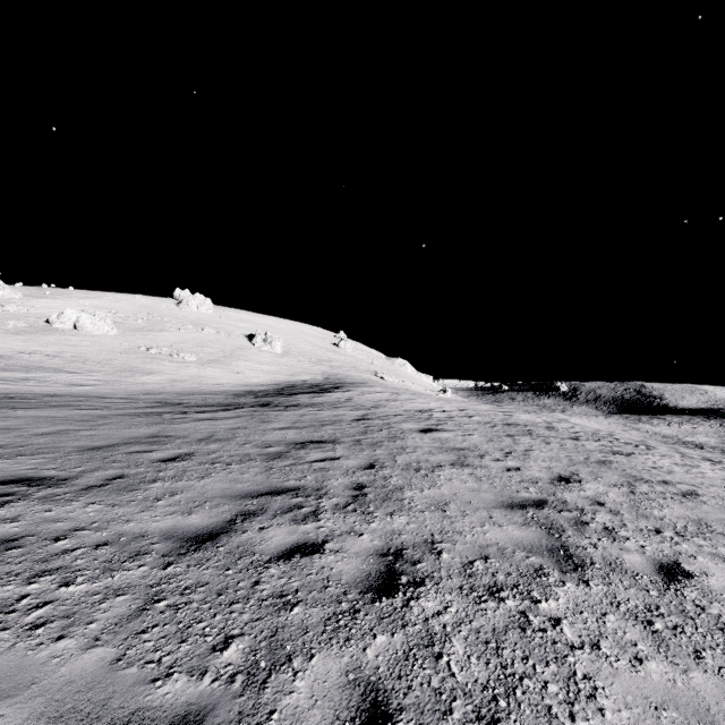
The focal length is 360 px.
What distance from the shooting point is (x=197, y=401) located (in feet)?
67.6

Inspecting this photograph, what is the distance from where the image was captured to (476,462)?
8492 mm

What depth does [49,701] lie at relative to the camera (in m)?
2.06

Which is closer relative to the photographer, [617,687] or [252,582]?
[617,687]

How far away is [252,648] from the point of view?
2520 mm

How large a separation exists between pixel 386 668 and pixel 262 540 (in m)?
2.16

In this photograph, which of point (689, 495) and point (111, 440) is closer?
point (689, 495)

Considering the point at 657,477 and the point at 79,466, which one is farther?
the point at 657,477

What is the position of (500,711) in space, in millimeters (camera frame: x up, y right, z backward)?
(-2064, 813, -2141)

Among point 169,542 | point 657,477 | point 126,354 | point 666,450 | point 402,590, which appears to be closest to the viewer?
point 402,590

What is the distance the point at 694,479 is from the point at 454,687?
10.4 metres

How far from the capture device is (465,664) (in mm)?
2479

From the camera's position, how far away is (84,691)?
7.00ft

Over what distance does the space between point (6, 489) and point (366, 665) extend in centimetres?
600

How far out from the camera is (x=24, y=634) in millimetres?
2553

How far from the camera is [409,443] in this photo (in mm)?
10211

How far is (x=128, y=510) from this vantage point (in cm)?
481

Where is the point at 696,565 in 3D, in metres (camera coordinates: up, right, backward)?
(-2.38, 3.90, -4.23)

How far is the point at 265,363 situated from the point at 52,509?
48.8 meters

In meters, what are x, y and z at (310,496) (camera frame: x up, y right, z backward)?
(-2.08, -0.80, -5.63)

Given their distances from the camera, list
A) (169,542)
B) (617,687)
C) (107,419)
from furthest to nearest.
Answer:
(107,419) → (169,542) → (617,687)

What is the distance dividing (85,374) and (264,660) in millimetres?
35681

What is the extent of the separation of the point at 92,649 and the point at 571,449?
490 inches
